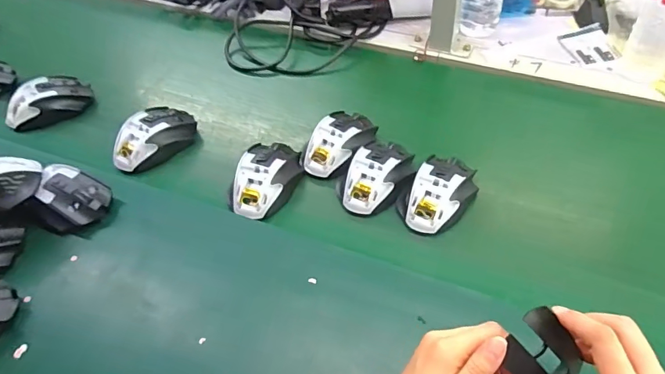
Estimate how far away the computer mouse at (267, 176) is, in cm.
55.0
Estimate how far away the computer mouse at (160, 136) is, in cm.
60.4
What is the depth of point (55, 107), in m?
0.633
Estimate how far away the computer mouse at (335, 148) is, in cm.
58.3
